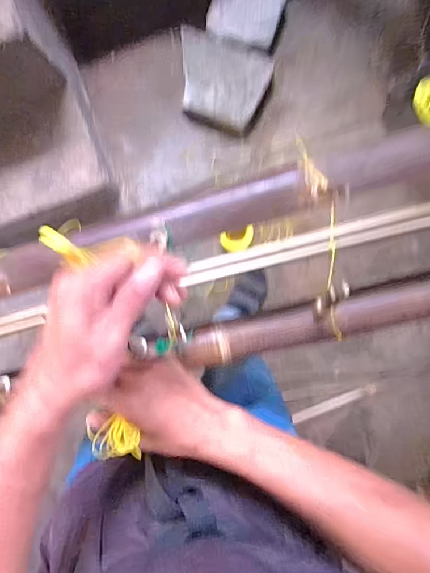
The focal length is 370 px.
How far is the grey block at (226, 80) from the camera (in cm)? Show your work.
Endpoints: (180, 38), (273, 72)
Physical span: about 30.0 cm
Span in the image = sqrt((273 - 180)^2 + (72 - 38)^2) = 99 px
Distance from the camera = focal length * physical span / span in the image = 370 * 30.0 / 99 = 112.1 cm
